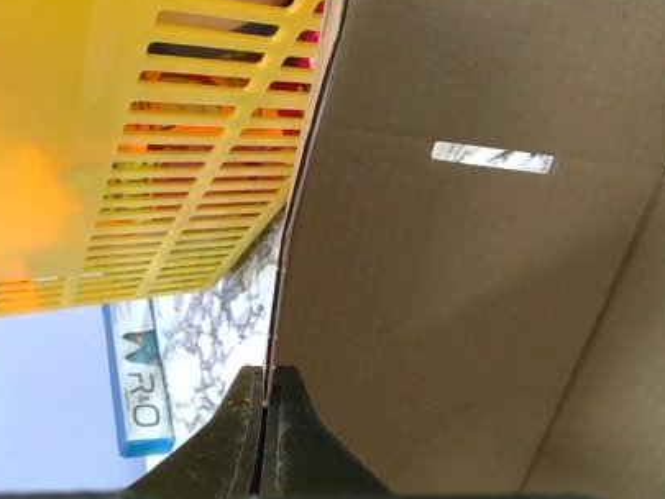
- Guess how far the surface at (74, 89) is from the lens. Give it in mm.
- 219 millimetres
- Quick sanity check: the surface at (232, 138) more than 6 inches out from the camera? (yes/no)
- yes
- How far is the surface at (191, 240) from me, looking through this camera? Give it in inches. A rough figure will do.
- 15 inches
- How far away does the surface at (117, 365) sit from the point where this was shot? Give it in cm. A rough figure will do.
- 66 centimetres
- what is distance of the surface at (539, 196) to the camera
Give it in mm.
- 164 millimetres
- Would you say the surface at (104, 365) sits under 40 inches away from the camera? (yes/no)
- yes
